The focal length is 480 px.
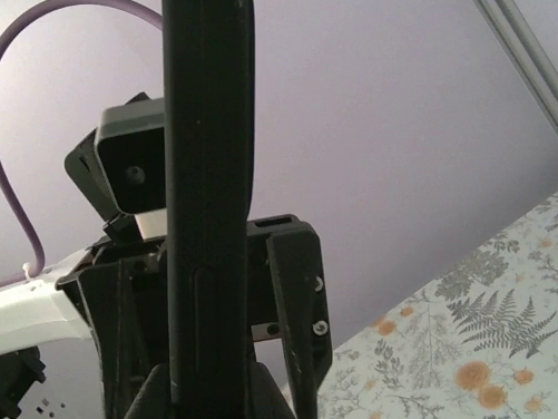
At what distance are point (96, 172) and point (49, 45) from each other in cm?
48.4

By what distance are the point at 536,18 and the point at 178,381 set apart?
807 millimetres

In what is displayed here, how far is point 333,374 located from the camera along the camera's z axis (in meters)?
0.75

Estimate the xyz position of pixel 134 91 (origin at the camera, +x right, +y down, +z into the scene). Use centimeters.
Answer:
(-21.6, -17.5, 69.1)

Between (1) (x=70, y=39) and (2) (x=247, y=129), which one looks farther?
(1) (x=70, y=39)

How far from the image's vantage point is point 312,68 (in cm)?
73.9

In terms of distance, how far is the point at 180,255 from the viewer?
0.07 m

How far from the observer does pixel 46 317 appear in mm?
352

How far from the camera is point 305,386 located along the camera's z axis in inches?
7.04

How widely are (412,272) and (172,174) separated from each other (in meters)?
0.83

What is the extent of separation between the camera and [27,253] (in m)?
0.74

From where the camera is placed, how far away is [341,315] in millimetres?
854

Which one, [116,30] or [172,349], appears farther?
[116,30]

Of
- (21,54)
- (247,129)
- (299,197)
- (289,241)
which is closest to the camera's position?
(247,129)

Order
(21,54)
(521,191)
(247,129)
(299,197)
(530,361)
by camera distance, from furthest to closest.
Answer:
1. (521,191)
2. (299,197)
3. (21,54)
4. (530,361)
5. (247,129)

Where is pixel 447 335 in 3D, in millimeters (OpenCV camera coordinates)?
(222, 171, 678)

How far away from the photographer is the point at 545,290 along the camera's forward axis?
2.116 ft

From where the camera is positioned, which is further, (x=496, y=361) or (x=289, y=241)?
(x=496, y=361)

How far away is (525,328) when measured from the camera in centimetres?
61.4

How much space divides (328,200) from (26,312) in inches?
20.87

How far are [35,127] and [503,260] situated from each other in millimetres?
716

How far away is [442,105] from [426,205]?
159mm

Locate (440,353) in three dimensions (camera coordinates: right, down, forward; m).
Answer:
(0.208, 0.190, 0.659)
